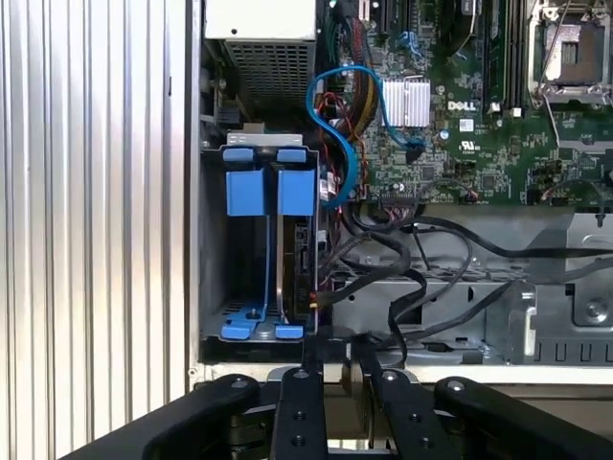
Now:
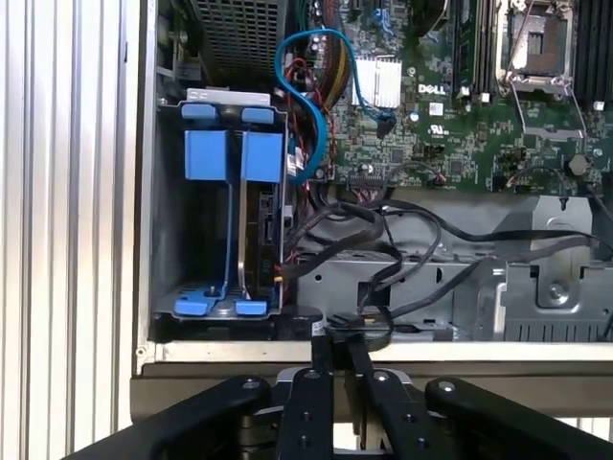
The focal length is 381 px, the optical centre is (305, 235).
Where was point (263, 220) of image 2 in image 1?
[299, 251]
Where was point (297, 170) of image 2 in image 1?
[329, 194]
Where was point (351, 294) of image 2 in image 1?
[383, 313]
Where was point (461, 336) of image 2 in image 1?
[492, 356]
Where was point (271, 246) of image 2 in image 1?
[307, 276]
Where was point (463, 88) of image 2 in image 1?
[493, 104]
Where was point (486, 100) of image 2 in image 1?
[517, 114]
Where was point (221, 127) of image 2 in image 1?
[259, 165]
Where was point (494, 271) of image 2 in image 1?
[524, 295]
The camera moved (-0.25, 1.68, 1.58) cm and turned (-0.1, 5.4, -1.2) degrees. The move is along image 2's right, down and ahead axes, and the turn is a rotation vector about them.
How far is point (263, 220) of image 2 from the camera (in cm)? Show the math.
In image 1: (299, 251)
Lens distortion: small
With the camera's turn undone = (299, 251) rotated by (0.1, -5.4, 1.2) degrees = (263, 250)
Disparity in y = 250 - 220 = 30 px
Pixels from centre = 250 - 235 = 15 px
Depth = (focal length * move down - pixels from centre * move ahead) / disparity = (381 * 1.68 - 15 * 1.58) / 30 = (640.08 - 23.7) / 30 = 616.38 / 30 = 20.5 cm
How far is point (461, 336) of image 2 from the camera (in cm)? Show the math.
In image 1: (492, 356)
Lens distortion: small
With the camera's turn undone = (492, 356) rotated by (0.1, -5.4, 1.2) degrees = (447, 354)
Disparity in y = 354 - 336 = 18 px
Pixels from centre = 354 - 235 = 119 px
Depth = (focal length * move down - pixels from centre * move ahead) / disparity = (381 * 1.68 - 119 * 1.58) / 18 = (640.08 - 188.02) / 18 = 452.06 / 18 = 25.1 cm
